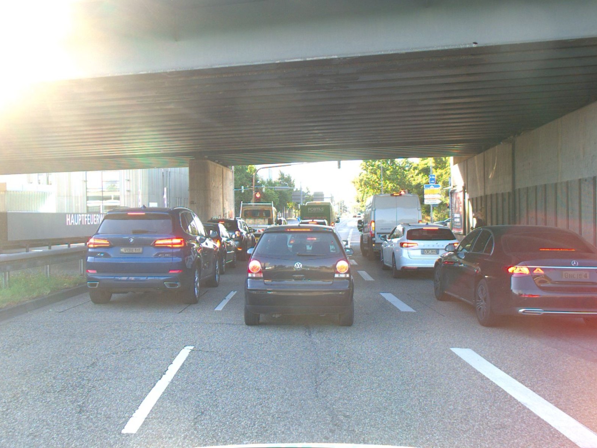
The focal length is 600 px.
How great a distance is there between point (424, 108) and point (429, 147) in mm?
13631

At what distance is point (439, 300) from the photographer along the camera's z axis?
12.0 meters

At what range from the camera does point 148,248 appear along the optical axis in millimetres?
10375

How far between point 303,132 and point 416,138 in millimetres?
6789

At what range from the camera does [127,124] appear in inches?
898

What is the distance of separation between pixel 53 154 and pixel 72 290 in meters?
22.9

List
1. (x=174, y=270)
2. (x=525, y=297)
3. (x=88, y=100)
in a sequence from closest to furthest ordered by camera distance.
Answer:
(x=525, y=297) < (x=174, y=270) < (x=88, y=100)

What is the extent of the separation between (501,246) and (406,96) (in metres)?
10.4

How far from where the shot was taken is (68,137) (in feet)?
84.5

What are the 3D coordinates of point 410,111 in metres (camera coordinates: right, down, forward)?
(4.00, -3.83, 21.57)

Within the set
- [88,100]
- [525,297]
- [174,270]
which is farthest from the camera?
[88,100]

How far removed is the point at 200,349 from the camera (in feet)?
23.7

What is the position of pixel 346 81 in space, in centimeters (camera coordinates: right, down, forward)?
(130, -368, 1638)

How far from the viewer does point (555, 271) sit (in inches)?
321

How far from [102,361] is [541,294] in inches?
222

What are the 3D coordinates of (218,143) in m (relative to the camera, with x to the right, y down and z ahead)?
(-3.94, -3.79, 29.62)

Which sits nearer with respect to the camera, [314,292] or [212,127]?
[314,292]

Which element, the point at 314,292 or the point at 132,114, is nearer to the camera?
the point at 314,292

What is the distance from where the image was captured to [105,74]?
15415mm

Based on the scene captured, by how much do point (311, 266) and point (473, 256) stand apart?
10.4 ft

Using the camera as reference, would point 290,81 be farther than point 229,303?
Yes

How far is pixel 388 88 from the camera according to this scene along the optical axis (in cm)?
1756

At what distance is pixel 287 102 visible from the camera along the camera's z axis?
19.4m
